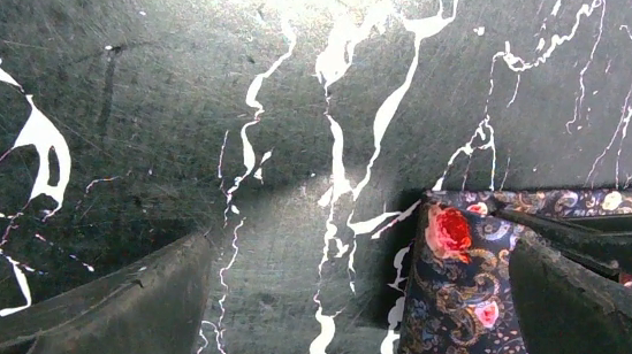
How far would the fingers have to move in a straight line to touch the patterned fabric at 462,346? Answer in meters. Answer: approximately 0.056 meters
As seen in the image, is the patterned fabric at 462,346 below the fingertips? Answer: yes
